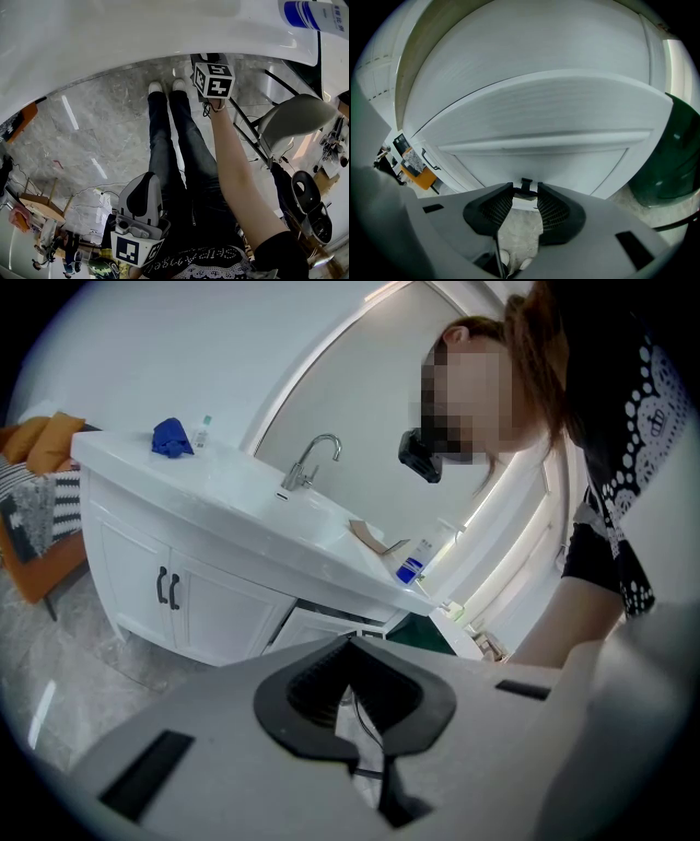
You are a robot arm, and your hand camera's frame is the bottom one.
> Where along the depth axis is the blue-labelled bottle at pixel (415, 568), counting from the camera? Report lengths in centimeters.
45.5
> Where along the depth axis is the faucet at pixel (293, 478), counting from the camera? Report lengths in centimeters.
57.7
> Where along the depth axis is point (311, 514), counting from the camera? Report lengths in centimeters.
61.0
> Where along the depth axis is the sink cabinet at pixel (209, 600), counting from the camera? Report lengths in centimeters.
31.6
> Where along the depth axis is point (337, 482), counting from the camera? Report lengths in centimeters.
85.3
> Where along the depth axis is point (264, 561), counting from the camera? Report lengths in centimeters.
29.7
